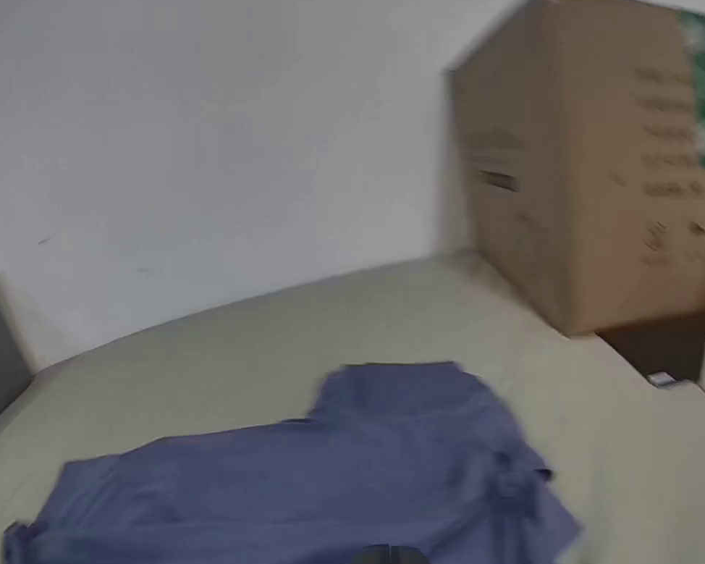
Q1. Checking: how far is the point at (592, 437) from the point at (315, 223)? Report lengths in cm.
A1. I get 89.4 centimeters.

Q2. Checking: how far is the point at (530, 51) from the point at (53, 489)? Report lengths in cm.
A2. I get 92.4 centimeters.

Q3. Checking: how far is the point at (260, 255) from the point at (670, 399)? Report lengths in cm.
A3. I get 100.4 centimeters.

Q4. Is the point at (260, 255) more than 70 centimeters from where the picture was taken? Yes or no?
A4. yes

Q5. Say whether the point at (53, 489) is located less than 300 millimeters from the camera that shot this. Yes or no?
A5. no

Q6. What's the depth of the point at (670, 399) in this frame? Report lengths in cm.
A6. Roughly 35.6 centimeters from the viewpoint.

